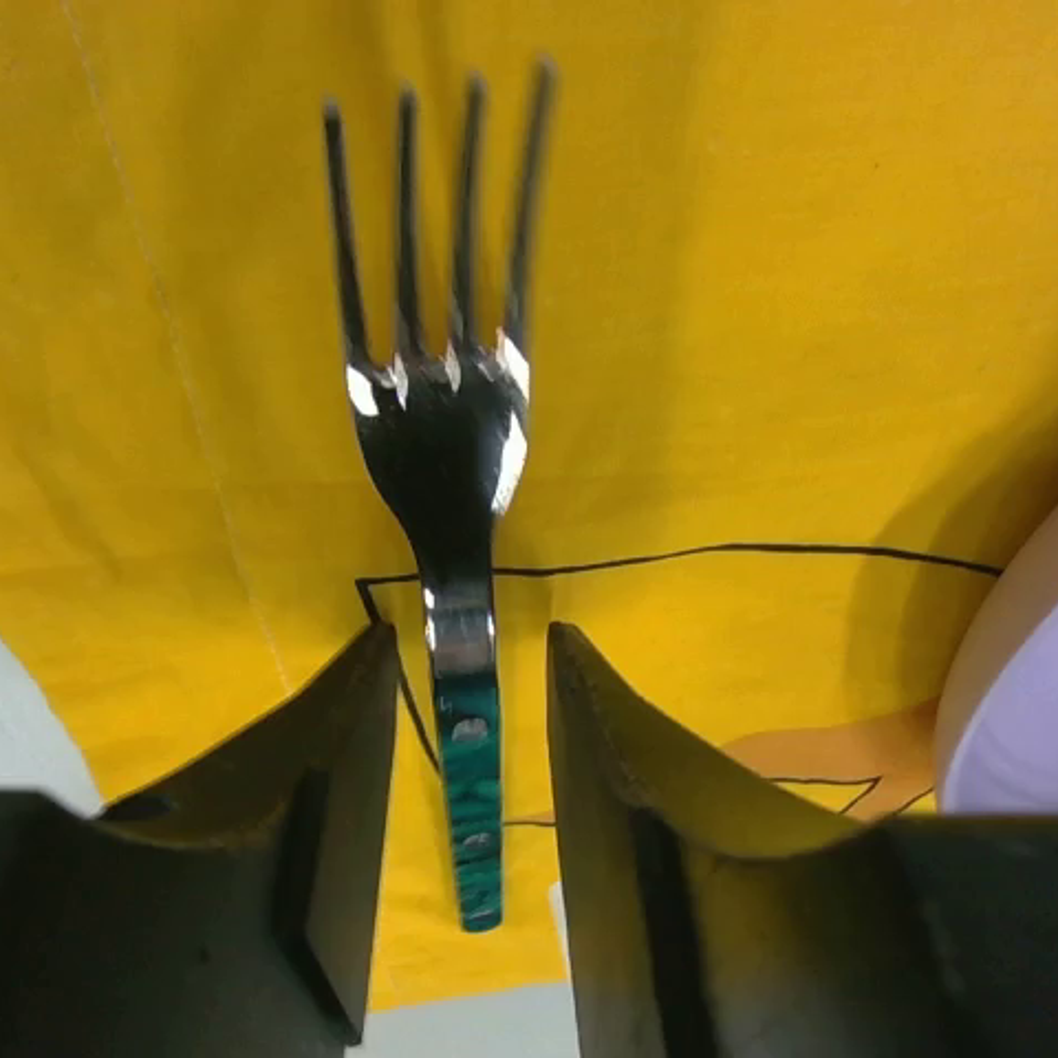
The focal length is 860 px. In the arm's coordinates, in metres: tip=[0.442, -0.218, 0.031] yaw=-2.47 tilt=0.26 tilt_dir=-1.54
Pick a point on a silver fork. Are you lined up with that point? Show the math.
Silver fork: pixel (439, 419)
Spot straight below the gripper: (468, 641)
Gap right in the image ≈ -0.004 m
Gap up in the image ≈ 0.048 m
Image right, in the arm's axes = (cos(yaw), sin(yaw)) = (cos(-2.47), sin(-2.47)) = (-0.783, -0.622)
Image up, in the arm's axes = (-sin(yaw), cos(yaw)) = (0.622, -0.783)
Move = gap right · image right + gap up · image up = -0.004 · (-0.783, -0.622) + 0.048 · (0.622, -0.783) = (0.033, -0.035) m
Goal = tip + move = (0.442, -0.218) + (0.033, -0.035) = (0.475, -0.253) m
Distance to move = √(0.033² + (-0.035)²) = 0.048 m
Lined up (within 0.02 m)? 0.048 ≥ 0.02, so no
